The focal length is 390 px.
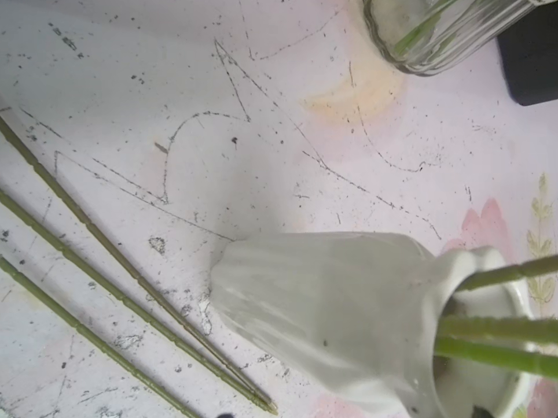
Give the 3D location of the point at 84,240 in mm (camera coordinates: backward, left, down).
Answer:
(-227, 98, 15)

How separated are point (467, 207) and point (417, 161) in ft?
0.251

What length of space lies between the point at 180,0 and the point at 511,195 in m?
0.347

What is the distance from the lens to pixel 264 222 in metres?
0.267

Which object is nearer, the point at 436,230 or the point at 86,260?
the point at 86,260

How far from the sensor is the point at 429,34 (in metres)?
0.268

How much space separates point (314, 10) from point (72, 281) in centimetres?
22.7

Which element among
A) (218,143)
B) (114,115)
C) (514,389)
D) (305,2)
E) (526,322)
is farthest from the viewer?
(305,2)

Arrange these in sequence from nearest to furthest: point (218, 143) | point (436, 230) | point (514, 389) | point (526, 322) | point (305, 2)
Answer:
1. point (526, 322)
2. point (514, 389)
3. point (218, 143)
4. point (305, 2)
5. point (436, 230)

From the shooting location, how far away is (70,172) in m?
0.226

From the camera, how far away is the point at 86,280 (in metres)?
0.227

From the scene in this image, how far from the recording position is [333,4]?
0.299m

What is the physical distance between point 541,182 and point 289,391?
356mm

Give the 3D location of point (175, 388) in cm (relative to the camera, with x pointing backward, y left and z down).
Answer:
(-24.1, 5.7, 9.7)

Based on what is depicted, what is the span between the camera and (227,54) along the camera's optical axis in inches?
10.37

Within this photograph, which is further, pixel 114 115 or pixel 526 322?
pixel 114 115

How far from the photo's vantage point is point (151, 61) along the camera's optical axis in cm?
24.5

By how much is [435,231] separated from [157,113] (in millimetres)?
237

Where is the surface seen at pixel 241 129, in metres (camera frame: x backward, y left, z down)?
(-0.264, 0.022, -0.049)

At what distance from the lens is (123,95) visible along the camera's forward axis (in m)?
0.238

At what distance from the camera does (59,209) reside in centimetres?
22.3

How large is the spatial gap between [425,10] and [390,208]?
140 millimetres

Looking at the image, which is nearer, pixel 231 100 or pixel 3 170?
pixel 3 170
